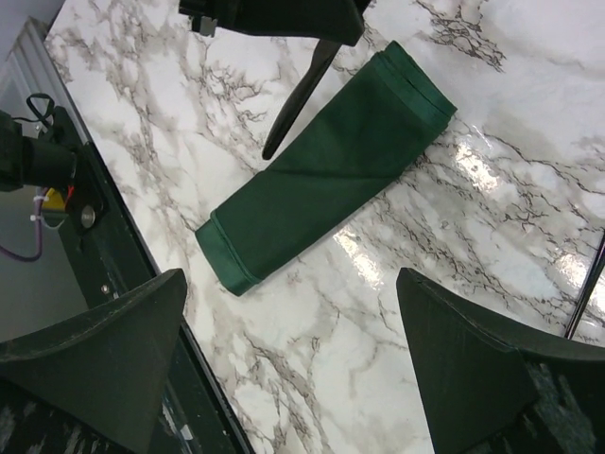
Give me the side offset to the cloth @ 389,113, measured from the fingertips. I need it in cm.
Right: 7.2 cm

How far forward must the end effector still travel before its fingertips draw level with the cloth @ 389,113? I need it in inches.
6.6 in

